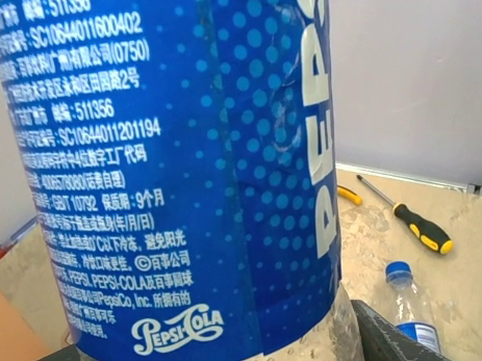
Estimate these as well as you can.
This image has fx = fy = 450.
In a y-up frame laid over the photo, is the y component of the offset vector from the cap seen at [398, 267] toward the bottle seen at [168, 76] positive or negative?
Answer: positive
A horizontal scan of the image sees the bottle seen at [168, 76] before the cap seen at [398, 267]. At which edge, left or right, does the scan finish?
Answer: right
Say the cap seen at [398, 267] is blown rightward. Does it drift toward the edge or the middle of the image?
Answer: the edge
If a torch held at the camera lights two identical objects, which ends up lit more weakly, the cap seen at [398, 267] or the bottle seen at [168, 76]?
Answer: the cap
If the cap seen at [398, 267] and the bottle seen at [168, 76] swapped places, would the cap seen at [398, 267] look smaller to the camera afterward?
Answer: no
